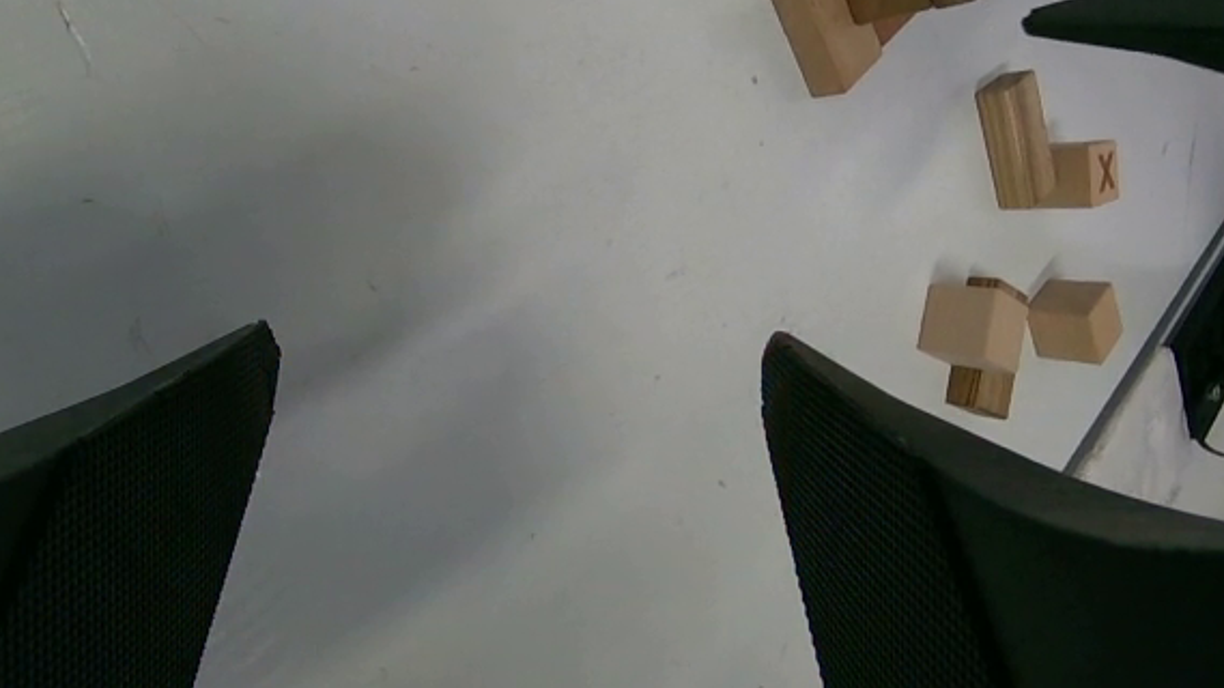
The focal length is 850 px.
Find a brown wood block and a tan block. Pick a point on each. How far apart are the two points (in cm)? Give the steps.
Brown wood block: pixel (835, 48), depth ~ 30.3 cm
Tan block: pixel (1074, 314), depth ~ 40.0 cm
Difference in the image plane ~ 18.2 cm
Depth difference = 40.0 - 30.3 = 9.7 cm
Straight-line distance = sqrt(difference in the image plane**2 + depth difference**2) = sqrt(18.2**2 + 9.7**2) = 20.6 cm
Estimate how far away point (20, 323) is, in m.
0.172
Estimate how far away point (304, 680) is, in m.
0.208
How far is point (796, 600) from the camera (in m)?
0.319
